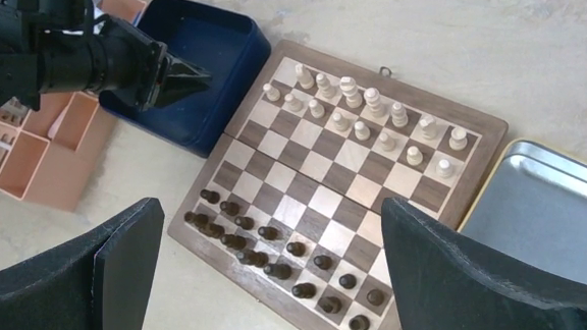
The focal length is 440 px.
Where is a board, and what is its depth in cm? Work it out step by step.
Position in the image: (307, 178)
Opposite edges: (269, 307), (394, 79)
Apparent size = sqrt((394 - 269)^2 + (307 - 79)^2) = 260 px
Actual size ≈ 28.8 cm
Depth = focal length * actual size / apparent size = 440 * 28.8 / 260 = 48.7 cm
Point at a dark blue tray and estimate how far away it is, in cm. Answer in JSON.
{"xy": [214, 37], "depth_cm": 64.1}
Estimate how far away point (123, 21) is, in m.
0.479
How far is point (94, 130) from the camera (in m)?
0.631
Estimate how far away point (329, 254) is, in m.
0.469
